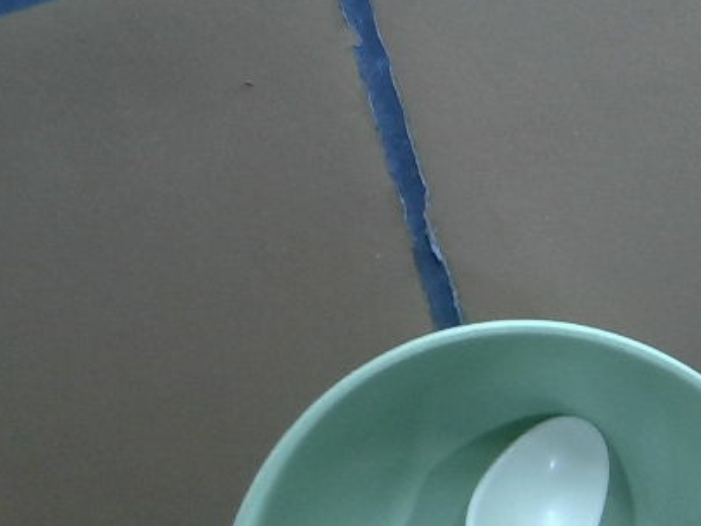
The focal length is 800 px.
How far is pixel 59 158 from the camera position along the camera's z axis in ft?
0.814

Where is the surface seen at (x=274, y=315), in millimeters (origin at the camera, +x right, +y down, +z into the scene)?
(-22, 15, 239)

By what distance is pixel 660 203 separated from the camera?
22.9 centimetres

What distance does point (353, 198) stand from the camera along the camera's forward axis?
23.8cm

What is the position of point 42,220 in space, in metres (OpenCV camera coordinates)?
(-0.092, -0.013, 0.248)

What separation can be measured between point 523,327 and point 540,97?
3.42 inches

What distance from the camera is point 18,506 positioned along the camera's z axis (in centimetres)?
24.4

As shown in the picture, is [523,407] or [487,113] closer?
[523,407]

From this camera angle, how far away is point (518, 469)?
0.696 ft

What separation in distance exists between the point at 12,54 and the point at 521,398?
18.4 centimetres

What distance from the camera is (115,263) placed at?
0.803 feet

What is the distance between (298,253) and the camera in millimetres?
239

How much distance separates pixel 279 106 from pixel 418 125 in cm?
4.2

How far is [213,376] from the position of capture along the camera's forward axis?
24.0 centimetres

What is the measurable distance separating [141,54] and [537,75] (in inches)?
4.75

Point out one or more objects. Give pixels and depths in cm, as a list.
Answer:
- bowl (373, 485): 21.3 cm

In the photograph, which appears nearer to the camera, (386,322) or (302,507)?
(302,507)
